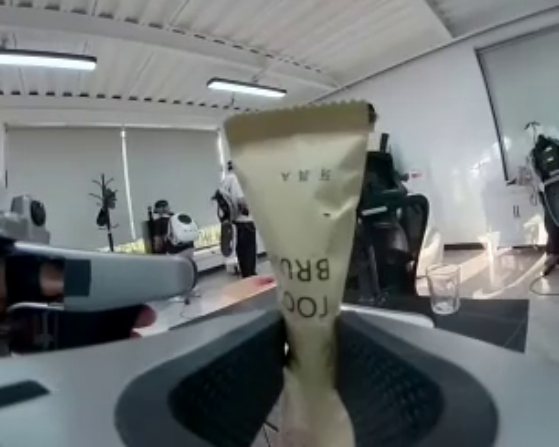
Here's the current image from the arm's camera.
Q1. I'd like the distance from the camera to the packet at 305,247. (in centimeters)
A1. It's 9.2 cm away.

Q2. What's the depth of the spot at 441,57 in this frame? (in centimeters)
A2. That's 284.7 cm.

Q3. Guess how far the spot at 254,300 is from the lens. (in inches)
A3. 37.5 in.

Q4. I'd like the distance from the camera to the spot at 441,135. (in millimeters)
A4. 3116 mm, roughly.

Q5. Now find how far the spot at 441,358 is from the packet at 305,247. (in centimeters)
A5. Approximately 5.3 cm.

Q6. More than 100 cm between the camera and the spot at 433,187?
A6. yes

